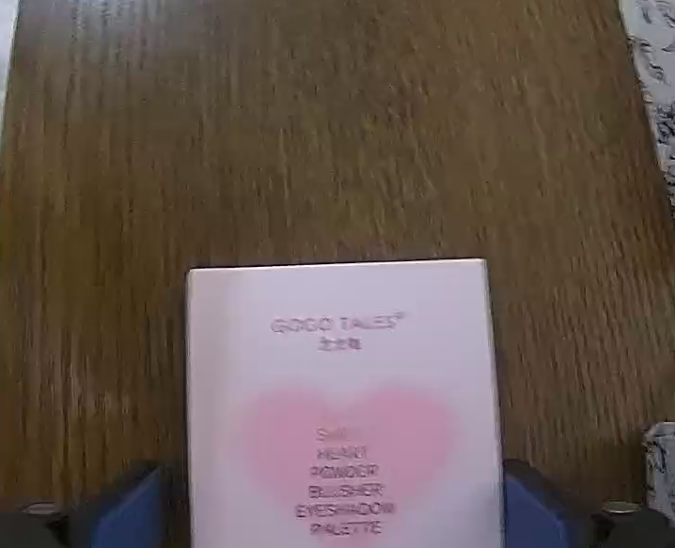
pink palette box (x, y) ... (345, 466)
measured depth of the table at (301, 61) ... 6.8 inches
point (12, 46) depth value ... 6.9 inches
